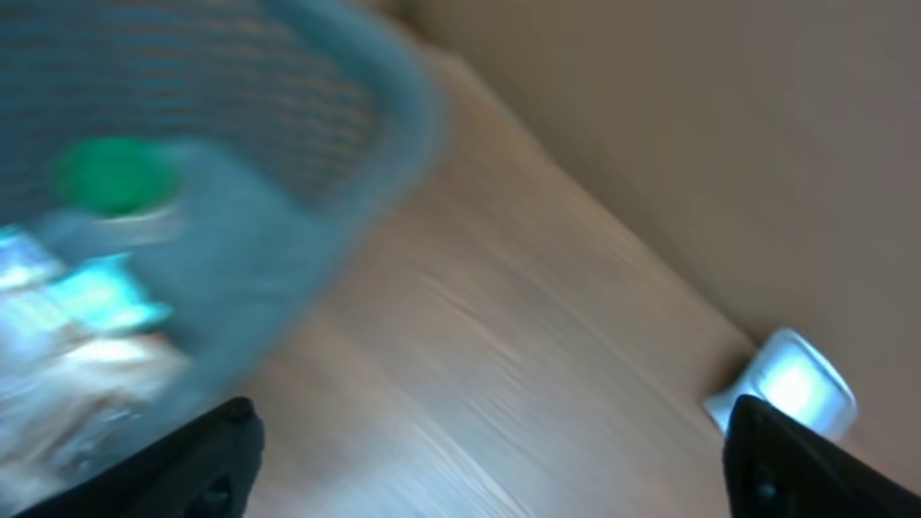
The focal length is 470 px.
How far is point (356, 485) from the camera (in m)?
0.45
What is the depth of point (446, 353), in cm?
51.7
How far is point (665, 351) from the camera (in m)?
0.60
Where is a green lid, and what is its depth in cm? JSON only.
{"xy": [117, 177], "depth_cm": 37.7}
